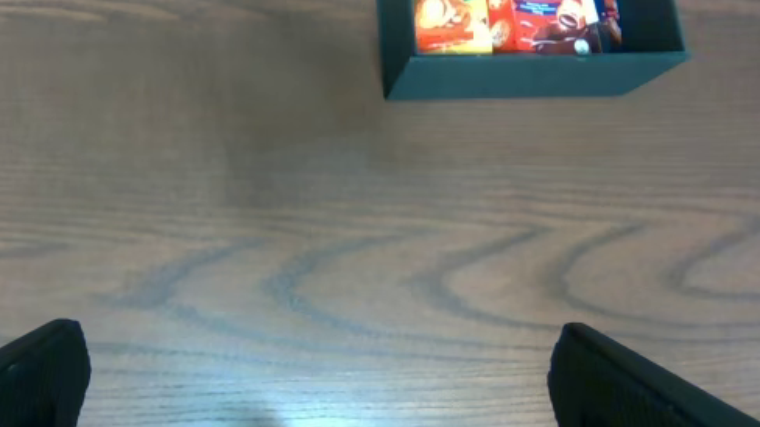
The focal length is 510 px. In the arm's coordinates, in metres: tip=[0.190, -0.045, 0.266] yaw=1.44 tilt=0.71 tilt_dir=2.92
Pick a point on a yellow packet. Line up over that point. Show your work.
Yellow packet: pixel (452, 2)
Spot straight below the gripper: (281, 310)
Gap right in the picture ≈ 0.123 m
Gap up in the picture ≈ 0.228 m
Picture right, in the arm's axes = (cos(yaw), sin(yaw)) = (cos(1.44), sin(1.44)) = (0.130, 0.991)
Picture up, in the arm's axes = (-sin(yaw), cos(yaw)) = (-0.991, 0.130)
Move = gap right × picture right + gap up × picture up = 0.123 × (0.130, 0.991) + 0.228 × (-0.991, 0.130) = (-0.210, 0.152) m
New position = tip + move = (0.190, -0.045) + (-0.210, 0.152) = (-0.020, 0.107) m
Length of the move = √((-0.210)² + 0.152²) = 0.259 m
Lined up already (within 0.02 m)? 0.259 ≥ 0.02, so no
